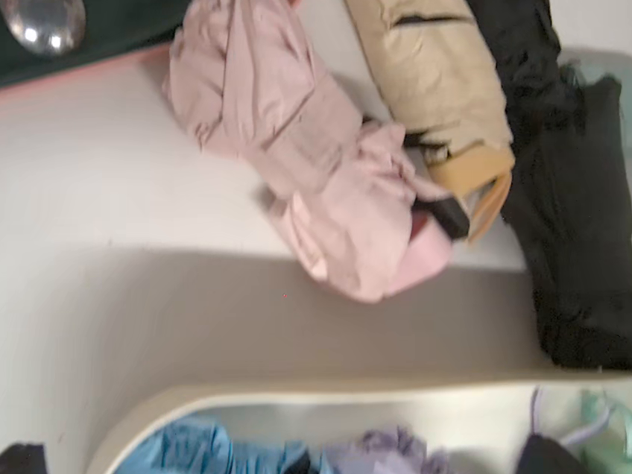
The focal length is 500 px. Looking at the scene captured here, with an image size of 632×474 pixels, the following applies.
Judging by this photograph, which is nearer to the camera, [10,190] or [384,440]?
[10,190]

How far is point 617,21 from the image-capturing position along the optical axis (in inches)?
17.90

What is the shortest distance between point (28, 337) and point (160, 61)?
0.147 meters

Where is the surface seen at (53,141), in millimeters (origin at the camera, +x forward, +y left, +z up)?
(239, 132, 45)

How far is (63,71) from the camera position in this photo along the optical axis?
235 millimetres

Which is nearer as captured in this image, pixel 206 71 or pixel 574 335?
pixel 206 71

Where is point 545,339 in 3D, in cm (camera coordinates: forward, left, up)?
(35.5, -15.2, -6.1)

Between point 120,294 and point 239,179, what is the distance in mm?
85

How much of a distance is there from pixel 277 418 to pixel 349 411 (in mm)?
44

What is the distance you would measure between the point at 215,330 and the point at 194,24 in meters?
0.146

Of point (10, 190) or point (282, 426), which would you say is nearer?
point (10, 190)

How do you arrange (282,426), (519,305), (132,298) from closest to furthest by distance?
(132,298) → (282,426) → (519,305)

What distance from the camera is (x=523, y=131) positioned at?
347mm

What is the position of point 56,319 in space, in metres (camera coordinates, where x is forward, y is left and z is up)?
(0.235, 0.123, -0.035)

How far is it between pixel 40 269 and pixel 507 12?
31.2 centimetres

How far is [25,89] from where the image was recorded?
22.9 centimetres

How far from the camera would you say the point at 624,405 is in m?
0.335

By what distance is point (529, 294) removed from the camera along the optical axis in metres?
0.371

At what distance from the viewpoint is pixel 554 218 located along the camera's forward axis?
0.330 metres

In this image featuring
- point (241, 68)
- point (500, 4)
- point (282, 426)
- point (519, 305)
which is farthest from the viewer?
point (519, 305)

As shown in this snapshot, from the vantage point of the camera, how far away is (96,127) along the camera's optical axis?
0.249 metres

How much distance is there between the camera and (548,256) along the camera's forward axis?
1.092 feet

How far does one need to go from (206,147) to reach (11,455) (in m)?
0.189
